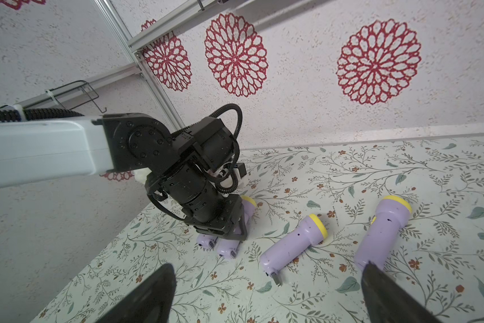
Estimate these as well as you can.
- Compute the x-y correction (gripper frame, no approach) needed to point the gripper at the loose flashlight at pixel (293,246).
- right 1.6 in / down 6.6 in
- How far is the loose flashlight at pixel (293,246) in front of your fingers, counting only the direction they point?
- 6.7 in
